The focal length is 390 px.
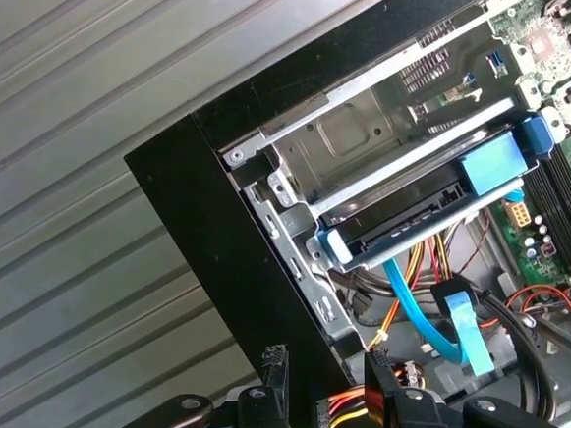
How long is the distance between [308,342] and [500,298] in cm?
24.7

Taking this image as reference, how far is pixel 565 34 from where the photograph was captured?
0.298m

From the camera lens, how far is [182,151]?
16.3cm

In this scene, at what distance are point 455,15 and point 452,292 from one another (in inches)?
4.45

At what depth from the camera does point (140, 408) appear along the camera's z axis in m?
0.369

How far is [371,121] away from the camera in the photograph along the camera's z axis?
1.072 feet

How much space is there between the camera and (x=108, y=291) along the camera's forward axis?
0.353 m

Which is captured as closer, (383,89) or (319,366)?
(319,366)

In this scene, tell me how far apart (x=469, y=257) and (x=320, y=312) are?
0.217 metres

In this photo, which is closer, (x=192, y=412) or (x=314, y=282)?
(x=192, y=412)

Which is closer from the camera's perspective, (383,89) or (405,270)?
(405,270)

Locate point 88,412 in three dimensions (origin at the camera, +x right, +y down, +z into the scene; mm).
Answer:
(-187, 189, 371)

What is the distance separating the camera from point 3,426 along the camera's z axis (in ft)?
1.225

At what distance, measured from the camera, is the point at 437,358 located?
0.301 m

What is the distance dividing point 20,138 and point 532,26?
16.94 inches

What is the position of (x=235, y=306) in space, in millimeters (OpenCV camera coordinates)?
(-22, 41, 172)

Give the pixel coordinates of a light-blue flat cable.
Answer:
[420, 313]

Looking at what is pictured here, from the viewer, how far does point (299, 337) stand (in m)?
0.173
